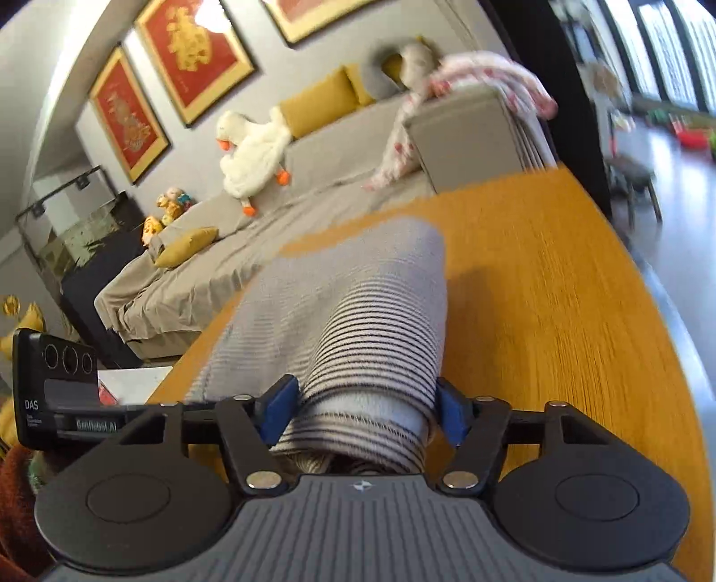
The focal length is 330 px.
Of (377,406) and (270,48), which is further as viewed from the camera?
(270,48)

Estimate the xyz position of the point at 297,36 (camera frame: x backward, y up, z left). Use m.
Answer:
(-1.255, 1.340, 0.324)

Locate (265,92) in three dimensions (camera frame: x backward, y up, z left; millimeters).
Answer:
(-1505, 1150, 531)

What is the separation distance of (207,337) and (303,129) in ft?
4.506

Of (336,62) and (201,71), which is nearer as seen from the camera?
(336,62)

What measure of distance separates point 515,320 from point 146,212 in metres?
3.002

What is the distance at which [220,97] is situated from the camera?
1.569 meters

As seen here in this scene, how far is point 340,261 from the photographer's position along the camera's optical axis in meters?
0.203

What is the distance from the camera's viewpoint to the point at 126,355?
201.9 centimetres

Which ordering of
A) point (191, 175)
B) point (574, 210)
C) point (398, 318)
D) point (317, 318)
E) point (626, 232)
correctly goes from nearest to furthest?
1. point (398, 318)
2. point (317, 318)
3. point (574, 210)
4. point (626, 232)
5. point (191, 175)

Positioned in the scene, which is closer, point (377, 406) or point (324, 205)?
point (377, 406)

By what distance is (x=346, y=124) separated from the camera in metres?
1.314

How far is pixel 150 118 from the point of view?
1.759 metres

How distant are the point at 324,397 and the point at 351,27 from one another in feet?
5.610

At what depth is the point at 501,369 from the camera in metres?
0.185

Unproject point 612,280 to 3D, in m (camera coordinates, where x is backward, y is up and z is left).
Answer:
(-0.190, 0.016, -0.180)

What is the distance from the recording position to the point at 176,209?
2082 mm

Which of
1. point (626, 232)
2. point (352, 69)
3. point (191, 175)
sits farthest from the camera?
point (191, 175)

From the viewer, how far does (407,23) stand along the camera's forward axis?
1105 mm

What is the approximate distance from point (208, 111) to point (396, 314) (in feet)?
7.068

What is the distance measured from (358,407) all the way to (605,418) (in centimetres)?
12.3

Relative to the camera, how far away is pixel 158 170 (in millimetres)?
2046

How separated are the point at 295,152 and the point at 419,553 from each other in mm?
1638
